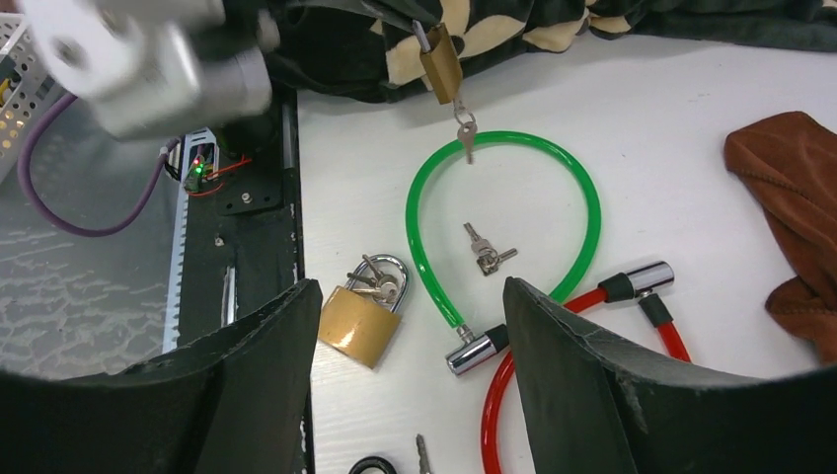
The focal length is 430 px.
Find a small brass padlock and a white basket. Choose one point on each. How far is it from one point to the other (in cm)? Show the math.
Small brass padlock: pixel (358, 323), depth ≈ 37.0 cm
White basket: pixel (36, 94), depth ≈ 51.4 cm
Offset across the image ≈ 48.1 cm
Depth offset = 51.4 − 37.0 = 14.4 cm
Straight-line distance = √(offset across the image² + depth offset²) = √(48.1² + 14.4²) = 50.2 cm
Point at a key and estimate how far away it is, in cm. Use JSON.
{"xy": [419, 438], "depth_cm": 33.9}
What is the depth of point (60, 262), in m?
0.437
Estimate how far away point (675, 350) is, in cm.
34.5
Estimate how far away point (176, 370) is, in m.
0.071
